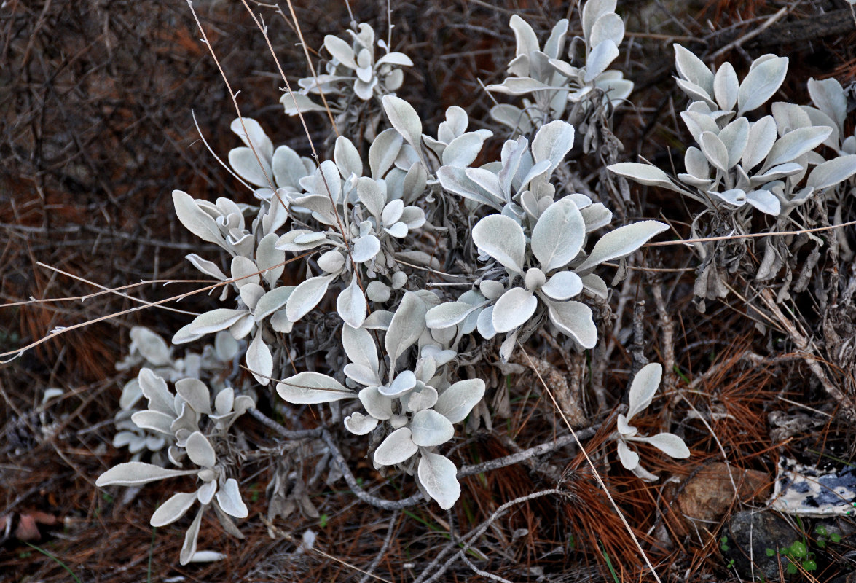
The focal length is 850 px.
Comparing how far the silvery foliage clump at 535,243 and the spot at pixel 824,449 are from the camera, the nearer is the silvery foliage clump at 535,243.
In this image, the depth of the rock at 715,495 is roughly 0.531 m.
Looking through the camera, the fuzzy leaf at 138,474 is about 0.539 m away.
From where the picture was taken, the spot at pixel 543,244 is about 0.445 m away.
